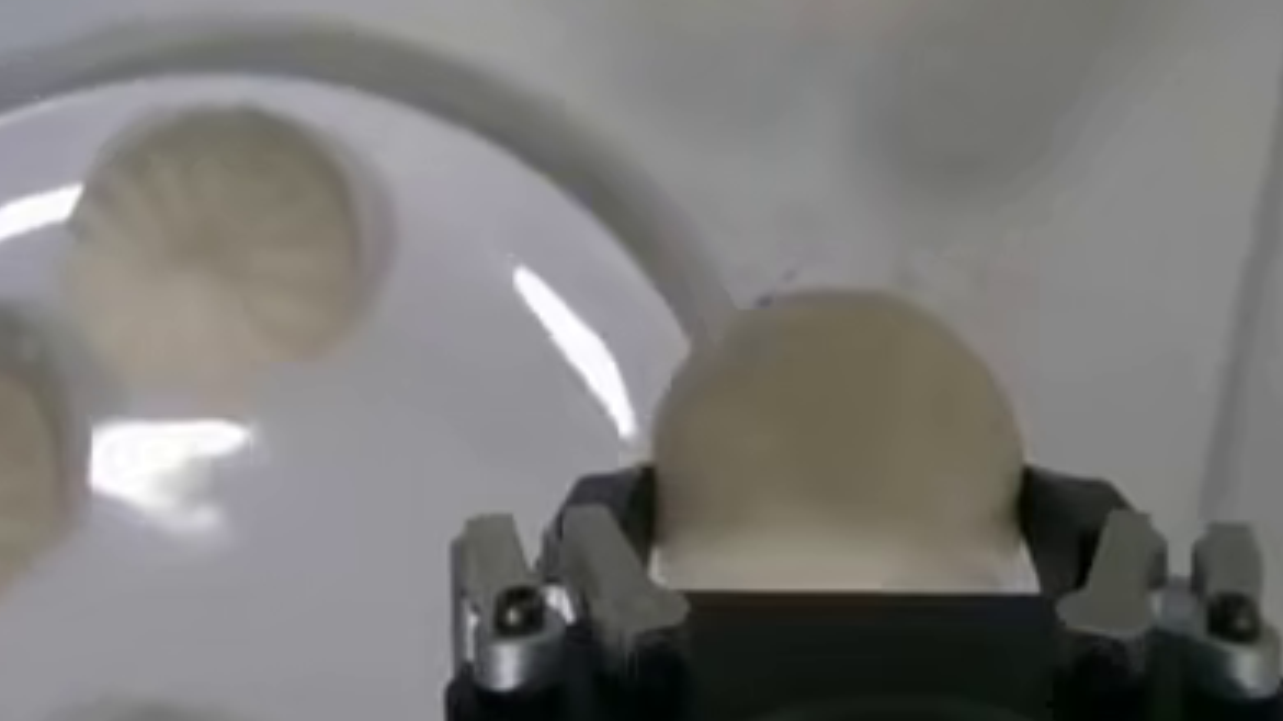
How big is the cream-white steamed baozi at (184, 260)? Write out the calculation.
Physical size: about 8.7 cm
Endpoints: (70, 307), (351, 194)
Size in pixels = sqrt((351 - 70)^2 + (307 - 194)^2) = 303 px
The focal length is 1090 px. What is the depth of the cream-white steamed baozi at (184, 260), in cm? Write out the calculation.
Depth = focal length * physical size / size in pixels = 1090 * 8.7 / 303 = 31.3 cm
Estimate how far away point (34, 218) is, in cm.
31.7
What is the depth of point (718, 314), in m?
0.383
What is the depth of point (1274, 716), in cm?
14.6
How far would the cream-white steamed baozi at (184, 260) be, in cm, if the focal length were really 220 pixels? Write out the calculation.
Depth = focal length * physical size / size in pixels = 220 * 8.7 / 303 = 6.3 cm
